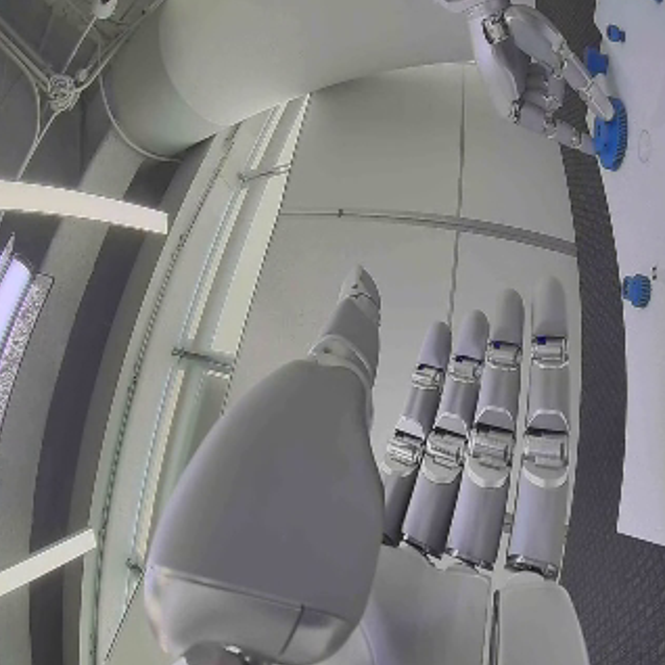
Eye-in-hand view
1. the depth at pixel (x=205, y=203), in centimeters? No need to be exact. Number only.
196
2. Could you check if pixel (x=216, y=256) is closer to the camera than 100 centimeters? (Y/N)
N
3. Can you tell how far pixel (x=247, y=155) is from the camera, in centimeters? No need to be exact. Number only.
226
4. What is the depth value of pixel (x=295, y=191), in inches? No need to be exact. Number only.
56
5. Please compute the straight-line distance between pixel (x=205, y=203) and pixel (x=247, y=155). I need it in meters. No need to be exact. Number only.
0.58
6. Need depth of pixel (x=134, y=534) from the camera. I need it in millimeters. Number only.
1446
